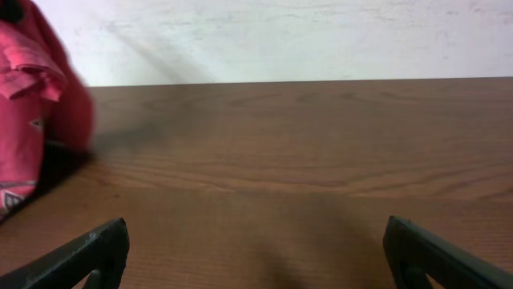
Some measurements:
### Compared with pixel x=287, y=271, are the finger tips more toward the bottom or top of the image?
top

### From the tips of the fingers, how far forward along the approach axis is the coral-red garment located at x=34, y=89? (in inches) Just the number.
7

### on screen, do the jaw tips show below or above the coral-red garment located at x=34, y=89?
below

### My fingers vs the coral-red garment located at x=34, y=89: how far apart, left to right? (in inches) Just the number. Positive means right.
-9

